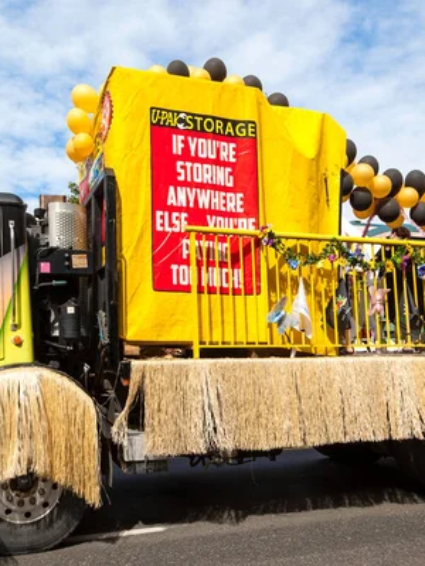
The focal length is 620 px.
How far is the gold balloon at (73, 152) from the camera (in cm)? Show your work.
Edges: (68, 139), (80, 162)
Real size ≈ 28.3 cm
Apparent size = √((80 − 68)² + (162 − 139)²) = 26 px
Depth = focal length × real size ÷ apparent size = 620 × 28.3 ÷ 26 = 674.8 cm
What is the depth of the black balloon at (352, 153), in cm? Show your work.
Edges: (349, 138), (349, 165)
Real size ≈ 31.4 cm
Apparent size = 165 − 138 = 27 px
Depth = focal length × real size ÷ apparent size = 620 × 31.4 ÷ 27 = 721.0 cm
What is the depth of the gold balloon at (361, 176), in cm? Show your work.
Edges: (350, 173), (375, 173)
Real size ≈ 29.1 cm
Apparent size = 375 − 350 = 25 px
Depth = focal length × real size ÷ apparent size = 620 × 29.1 ÷ 25 = 721.7 cm
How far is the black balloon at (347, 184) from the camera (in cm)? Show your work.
Edges: (346, 170), (346, 198)
Real size ≈ 30.1 cm
Apparent size = 198 − 170 = 28 px
Depth = focal length × real size ÷ apparent size = 620 × 30.1 ÷ 28 = 666.5 cm
